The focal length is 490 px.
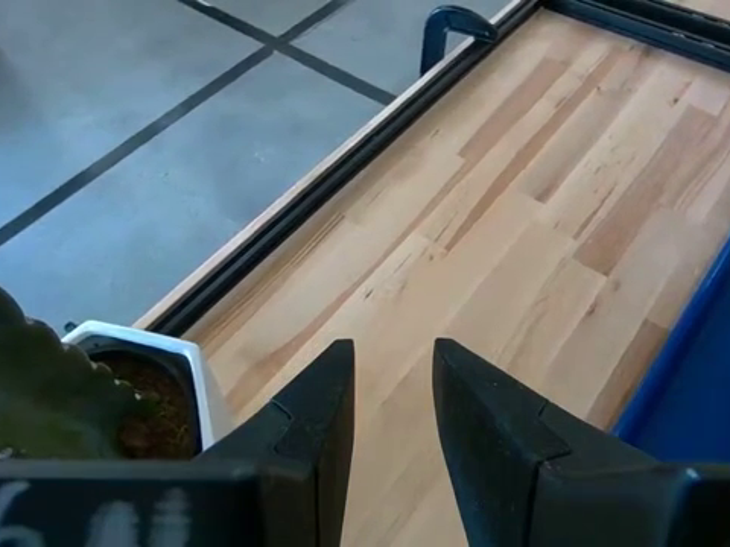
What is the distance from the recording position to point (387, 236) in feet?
1.679

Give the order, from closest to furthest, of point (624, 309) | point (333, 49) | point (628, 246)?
1. point (624, 309)
2. point (628, 246)
3. point (333, 49)

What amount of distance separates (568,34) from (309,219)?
47.0 cm

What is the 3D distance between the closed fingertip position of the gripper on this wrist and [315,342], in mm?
347

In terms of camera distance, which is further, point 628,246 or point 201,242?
point 201,242

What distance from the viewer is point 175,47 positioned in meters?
2.191

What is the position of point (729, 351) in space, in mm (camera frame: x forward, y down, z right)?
(430, 68, 316)

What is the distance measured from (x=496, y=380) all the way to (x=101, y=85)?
95.75 inches

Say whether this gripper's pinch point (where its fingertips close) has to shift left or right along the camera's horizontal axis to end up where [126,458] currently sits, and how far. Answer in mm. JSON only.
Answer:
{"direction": "left", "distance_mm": 138}

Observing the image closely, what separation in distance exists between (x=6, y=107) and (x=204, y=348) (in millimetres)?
2208

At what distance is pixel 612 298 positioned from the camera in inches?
18.30

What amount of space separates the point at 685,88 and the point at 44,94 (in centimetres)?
232.9

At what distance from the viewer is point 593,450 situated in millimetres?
61

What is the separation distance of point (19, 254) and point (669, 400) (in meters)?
1.850

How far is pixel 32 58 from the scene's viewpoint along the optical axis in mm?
2196

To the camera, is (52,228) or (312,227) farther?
(52,228)

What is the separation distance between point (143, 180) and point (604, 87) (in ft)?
5.182

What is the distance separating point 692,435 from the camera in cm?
39.3

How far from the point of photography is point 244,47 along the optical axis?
216.1 cm

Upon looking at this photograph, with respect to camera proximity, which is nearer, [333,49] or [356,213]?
[356,213]

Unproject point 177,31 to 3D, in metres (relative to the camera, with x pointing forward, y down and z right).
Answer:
(2.259, -1.125, -0.873)

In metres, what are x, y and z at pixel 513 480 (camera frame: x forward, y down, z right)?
(0.066, 0.028, 0.020)

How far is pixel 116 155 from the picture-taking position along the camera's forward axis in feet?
6.002

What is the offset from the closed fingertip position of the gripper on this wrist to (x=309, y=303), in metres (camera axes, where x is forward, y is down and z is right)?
(0.362, 0.009, -0.061)

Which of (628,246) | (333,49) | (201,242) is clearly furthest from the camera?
(333,49)

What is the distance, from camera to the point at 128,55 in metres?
2.172

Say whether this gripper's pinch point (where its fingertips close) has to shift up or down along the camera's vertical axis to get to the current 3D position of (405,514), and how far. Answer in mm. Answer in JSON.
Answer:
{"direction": "down", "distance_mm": 163}
